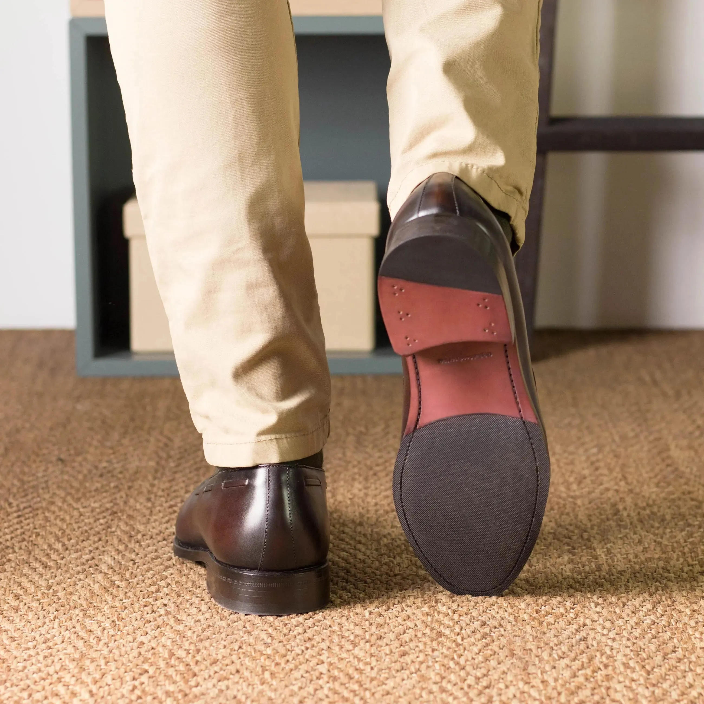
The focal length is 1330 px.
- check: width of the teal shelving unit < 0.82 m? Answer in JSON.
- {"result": true}
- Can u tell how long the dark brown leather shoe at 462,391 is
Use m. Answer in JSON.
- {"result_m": 0.26}
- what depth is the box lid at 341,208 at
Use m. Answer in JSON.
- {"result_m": 1.37}
